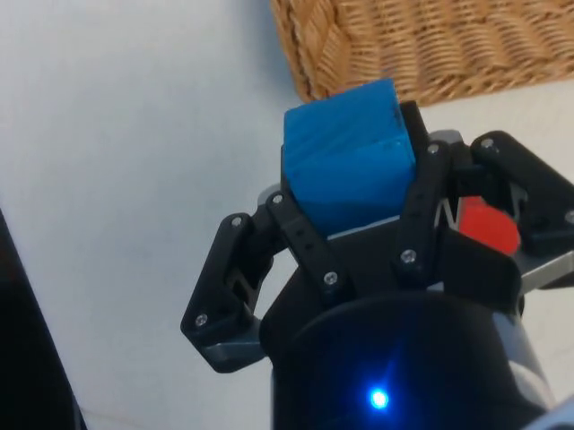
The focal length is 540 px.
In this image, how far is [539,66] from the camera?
0.347 m

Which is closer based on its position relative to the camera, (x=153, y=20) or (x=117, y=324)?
(x=153, y=20)

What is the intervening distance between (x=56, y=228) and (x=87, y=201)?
4.7 centimetres

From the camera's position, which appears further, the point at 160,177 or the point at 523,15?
the point at 160,177

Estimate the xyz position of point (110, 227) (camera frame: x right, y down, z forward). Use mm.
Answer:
(-162, 3, 499)

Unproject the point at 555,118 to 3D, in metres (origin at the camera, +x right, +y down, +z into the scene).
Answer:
(0.205, -0.081, 0.423)

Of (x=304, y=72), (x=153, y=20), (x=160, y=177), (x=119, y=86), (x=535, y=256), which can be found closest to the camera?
(x=535, y=256)

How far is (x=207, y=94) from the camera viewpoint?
42.3 cm

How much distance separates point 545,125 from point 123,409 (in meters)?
0.539

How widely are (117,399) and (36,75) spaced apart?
38.2 cm

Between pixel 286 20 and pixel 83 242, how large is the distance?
29.7 centimetres

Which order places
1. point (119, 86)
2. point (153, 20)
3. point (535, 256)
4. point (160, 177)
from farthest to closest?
1. point (160, 177)
2. point (119, 86)
3. point (153, 20)
4. point (535, 256)

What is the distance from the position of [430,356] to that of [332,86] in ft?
0.925

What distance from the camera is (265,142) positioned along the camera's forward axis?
0.445 metres

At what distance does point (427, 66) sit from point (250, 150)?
15.6 centimetres

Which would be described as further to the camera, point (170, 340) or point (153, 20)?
point (170, 340)

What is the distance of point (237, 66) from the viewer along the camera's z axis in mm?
410

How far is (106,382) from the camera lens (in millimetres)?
619

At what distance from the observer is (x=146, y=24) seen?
1.298 feet

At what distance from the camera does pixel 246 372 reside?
1.979 ft

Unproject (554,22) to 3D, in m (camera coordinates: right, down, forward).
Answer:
(0.176, -0.134, 0.363)

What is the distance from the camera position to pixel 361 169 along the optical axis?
174 mm

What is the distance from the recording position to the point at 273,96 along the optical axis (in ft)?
1.384
